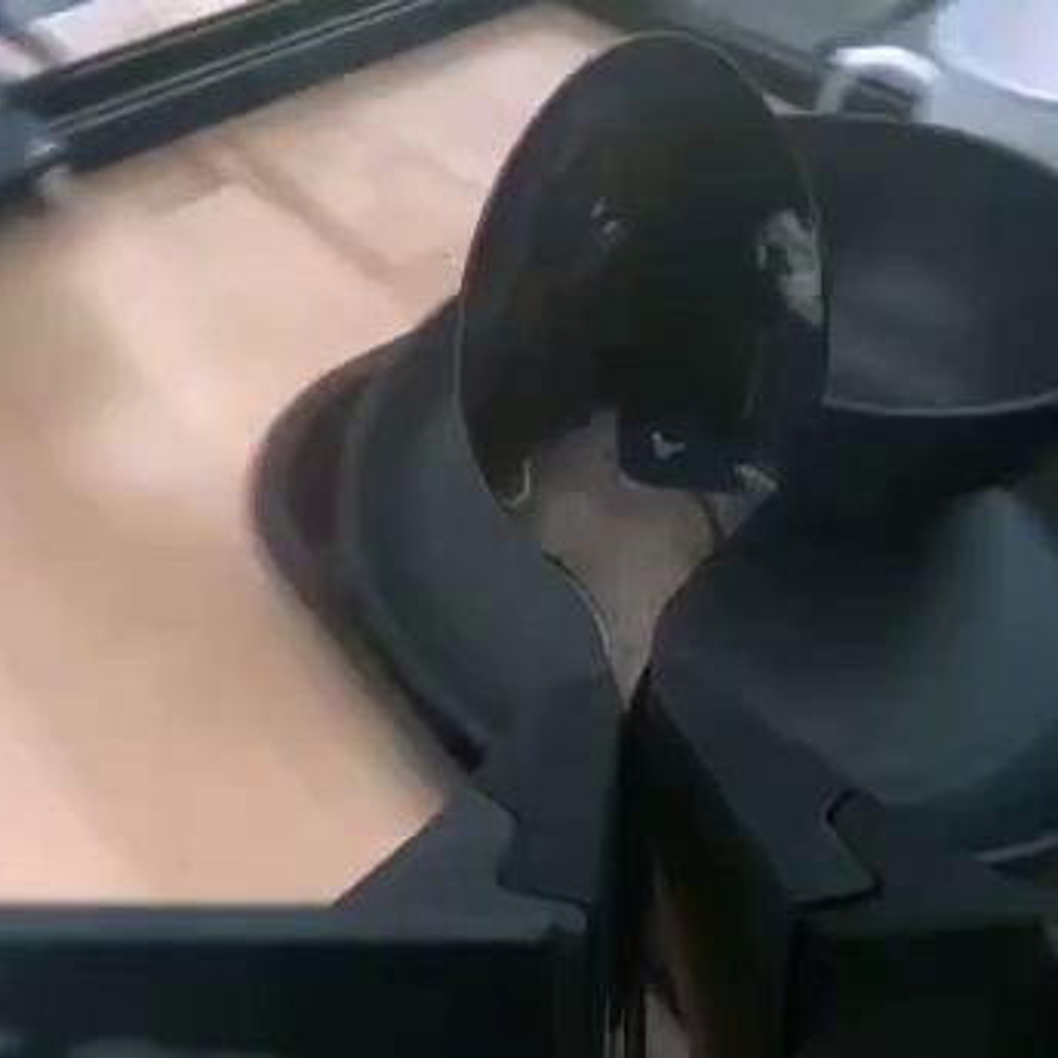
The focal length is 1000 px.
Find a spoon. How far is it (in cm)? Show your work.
Pixel: (641, 259)
Endpoints: (514, 518), (766, 106)
Size in pixels = sqrt((766 - 514)^2 + (518 - 106)^2) = 483 px
Real size: about 5.3 cm
Depth = focal length * real size / size in pixels = 1000 * 5.3 / 483 = 11.0 cm
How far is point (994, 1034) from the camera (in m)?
0.04
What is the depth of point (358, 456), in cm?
28.8
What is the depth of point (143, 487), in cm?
33.6
